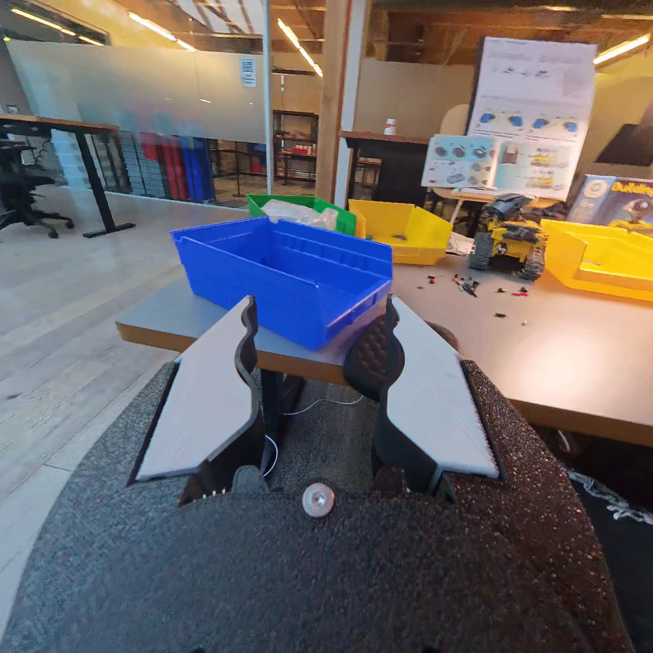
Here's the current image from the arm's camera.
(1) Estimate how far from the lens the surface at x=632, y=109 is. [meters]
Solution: 3.051 meters.
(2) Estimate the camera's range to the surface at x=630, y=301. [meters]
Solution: 0.593 meters.
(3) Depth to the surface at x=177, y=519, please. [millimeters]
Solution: 49 millimeters.
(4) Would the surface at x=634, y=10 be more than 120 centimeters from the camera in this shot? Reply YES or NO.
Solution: YES.
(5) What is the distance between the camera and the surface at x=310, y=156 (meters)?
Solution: 4.373 meters.
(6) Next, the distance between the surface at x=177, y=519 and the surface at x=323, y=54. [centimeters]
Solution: 314.6 centimeters.
